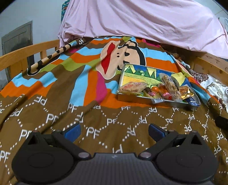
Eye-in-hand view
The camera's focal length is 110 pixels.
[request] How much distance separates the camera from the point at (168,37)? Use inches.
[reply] Around 23.6 inches.
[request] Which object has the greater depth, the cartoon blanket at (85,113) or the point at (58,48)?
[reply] The point at (58,48), it's more distant.
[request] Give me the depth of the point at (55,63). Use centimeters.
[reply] It's about 43.5 centimeters away.
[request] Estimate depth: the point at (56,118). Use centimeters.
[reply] Roughly 21.2 centimeters from the viewpoint.
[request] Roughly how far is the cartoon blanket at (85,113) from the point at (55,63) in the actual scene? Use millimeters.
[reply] It comes to 344 millimeters.
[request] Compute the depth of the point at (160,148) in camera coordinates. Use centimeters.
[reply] 6.5 centimeters from the camera.
